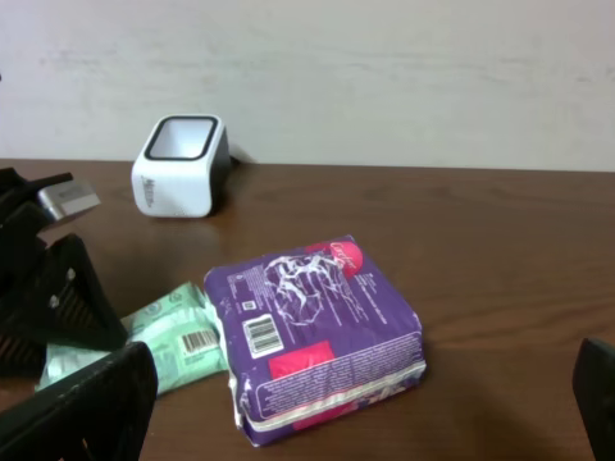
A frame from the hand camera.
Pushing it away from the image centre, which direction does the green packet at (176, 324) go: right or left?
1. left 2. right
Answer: 1
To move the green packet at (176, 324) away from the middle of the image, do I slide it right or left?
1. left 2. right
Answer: 1
